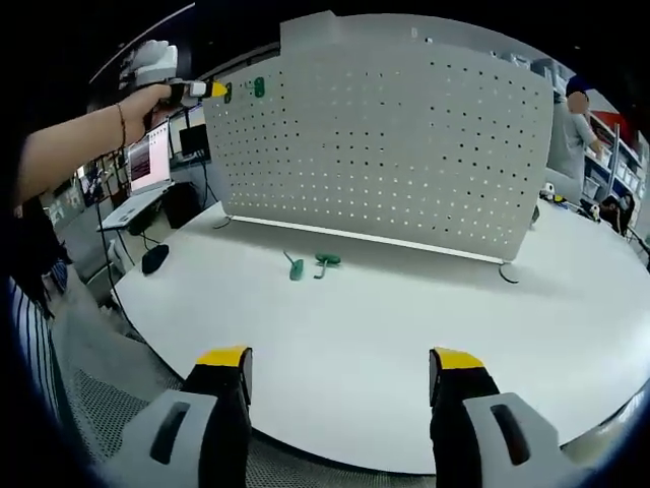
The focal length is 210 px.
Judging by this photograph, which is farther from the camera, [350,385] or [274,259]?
[274,259]

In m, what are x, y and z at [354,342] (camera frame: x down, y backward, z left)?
(0.113, -0.248, -0.020)

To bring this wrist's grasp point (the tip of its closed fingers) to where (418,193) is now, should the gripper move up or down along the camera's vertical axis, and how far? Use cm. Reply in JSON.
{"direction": "up", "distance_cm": 15.2}

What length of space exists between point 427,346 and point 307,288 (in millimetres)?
194

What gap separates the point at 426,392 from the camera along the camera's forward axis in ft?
0.602

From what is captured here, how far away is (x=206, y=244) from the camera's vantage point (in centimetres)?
44.5

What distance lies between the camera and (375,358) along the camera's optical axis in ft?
0.746

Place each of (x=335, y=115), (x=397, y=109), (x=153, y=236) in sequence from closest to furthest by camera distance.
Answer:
(x=397, y=109), (x=335, y=115), (x=153, y=236)

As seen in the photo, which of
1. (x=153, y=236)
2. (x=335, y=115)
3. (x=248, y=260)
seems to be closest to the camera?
(x=335, y=115)

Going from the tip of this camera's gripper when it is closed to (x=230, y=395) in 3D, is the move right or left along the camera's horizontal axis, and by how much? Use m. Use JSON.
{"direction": "left", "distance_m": 0.053}

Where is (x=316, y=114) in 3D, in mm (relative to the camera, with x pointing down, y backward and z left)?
(-235, -317, 38)

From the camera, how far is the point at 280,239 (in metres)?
0.445

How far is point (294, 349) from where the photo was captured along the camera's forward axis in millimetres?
241

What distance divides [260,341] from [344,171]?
305 mm

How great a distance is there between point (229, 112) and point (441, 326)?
1.862ft

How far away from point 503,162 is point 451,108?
0.394ft

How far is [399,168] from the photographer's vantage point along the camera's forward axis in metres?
0.327

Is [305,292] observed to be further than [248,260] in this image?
No

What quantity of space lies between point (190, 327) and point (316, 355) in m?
0.201

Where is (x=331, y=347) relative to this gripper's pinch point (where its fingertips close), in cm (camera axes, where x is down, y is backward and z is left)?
(6.3, -11.5, 2.0)

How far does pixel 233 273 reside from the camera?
0.358 meters

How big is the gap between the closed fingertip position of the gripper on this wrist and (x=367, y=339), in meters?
0.138

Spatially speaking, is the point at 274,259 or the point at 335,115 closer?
the point at 335,115

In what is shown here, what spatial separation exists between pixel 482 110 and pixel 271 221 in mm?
492

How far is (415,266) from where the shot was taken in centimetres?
35.6

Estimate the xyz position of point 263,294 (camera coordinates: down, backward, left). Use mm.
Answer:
(69, -317, 117)

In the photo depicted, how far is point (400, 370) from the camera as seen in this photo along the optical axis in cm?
21.1
